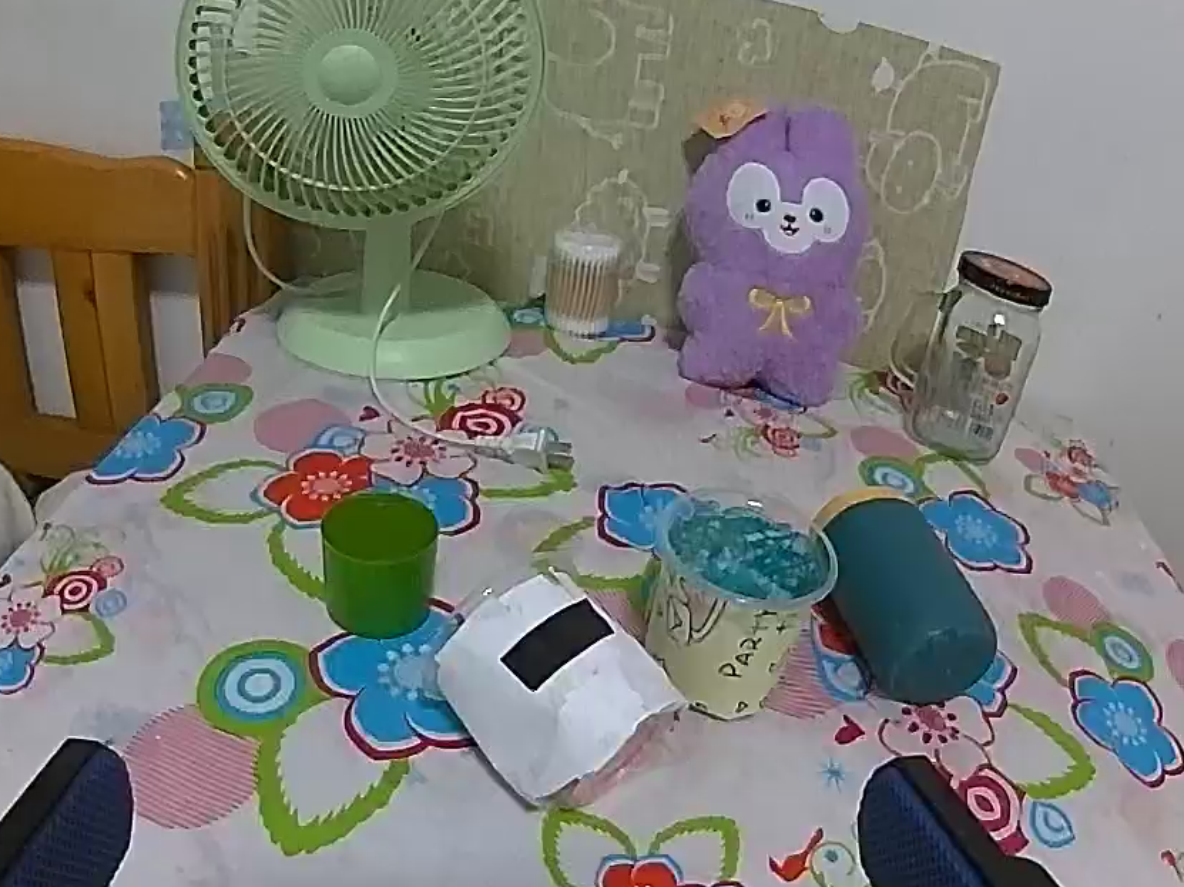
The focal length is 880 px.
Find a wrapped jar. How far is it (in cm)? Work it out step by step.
Location: (564, 686)
Edges: (469, 596), (624, 771)
Size in the image = √((624 - 469)² + (771 - 596)²) = 234 px
Physical size ≈ 8.4 cm
Distance from the camera = focal length × physical size / size in the image = 880 × 8.4 / 234 = 31.6 cm
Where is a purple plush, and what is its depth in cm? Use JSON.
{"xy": [772, 247], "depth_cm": 58.0}
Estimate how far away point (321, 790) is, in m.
0.32
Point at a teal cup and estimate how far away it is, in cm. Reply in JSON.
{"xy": [908, 594], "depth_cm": 37.0}
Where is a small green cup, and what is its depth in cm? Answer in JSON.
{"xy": [379, 563], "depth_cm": 36.6}
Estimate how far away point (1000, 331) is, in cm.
53.2
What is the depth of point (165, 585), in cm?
40.5
